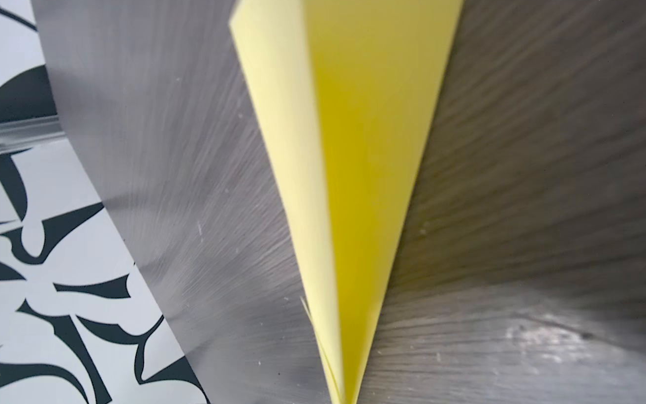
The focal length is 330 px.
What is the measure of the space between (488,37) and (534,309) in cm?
6.3

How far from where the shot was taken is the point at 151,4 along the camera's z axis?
0.632 ft

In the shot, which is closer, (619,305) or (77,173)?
(619,305)

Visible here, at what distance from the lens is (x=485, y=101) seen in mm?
75

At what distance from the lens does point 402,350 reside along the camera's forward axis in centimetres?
12.6

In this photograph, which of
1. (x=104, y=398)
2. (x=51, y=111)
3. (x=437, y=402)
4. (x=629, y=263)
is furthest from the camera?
(x=51, y=111)

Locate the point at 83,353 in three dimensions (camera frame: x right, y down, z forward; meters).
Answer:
(-0.429, 0.259, 0.617)

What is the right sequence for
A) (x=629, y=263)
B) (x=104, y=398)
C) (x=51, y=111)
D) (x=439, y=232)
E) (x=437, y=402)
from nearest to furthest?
(x=629, y=263) < (x=439, y=232) < (x=437, y=402) < (x=104, y=398) < (x=51, y=111)

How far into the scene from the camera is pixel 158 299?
58.7cm

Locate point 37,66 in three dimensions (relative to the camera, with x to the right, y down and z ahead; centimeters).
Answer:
(-43.5, -19.1, 57.7)

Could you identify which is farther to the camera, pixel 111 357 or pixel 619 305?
pixel 111 357

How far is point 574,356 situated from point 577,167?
46 millimetres

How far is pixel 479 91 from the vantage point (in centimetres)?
7.6

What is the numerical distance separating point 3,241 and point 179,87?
0.65m

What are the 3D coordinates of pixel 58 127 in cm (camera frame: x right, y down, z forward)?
(-48.4, -12.4, 67.9)

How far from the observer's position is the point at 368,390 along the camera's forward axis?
6.18 inches

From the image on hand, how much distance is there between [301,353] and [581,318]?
0.16 metres

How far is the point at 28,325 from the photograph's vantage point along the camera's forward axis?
1.969 ft

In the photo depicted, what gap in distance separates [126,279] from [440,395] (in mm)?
704

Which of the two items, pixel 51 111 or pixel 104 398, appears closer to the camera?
pixel 104 398

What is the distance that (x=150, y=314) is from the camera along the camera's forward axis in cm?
67.0

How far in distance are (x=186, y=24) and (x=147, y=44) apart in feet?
0.20

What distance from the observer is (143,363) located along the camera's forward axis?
0.64 m
